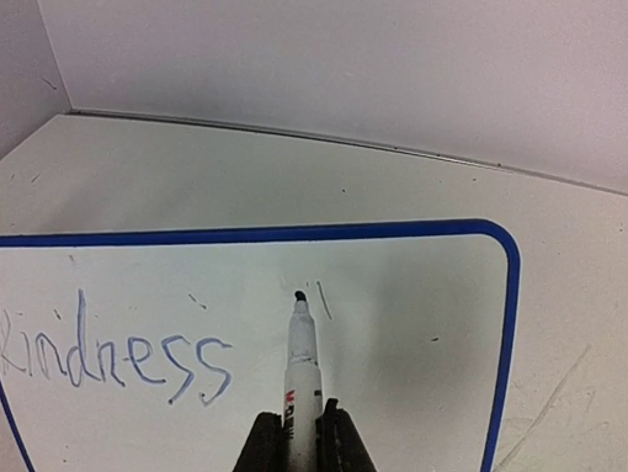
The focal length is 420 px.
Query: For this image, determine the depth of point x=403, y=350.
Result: 18.8 centimeters
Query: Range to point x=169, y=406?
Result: 20.0 centimeters
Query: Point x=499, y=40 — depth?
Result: 44.2 centimeters
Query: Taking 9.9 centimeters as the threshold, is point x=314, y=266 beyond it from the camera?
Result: yep
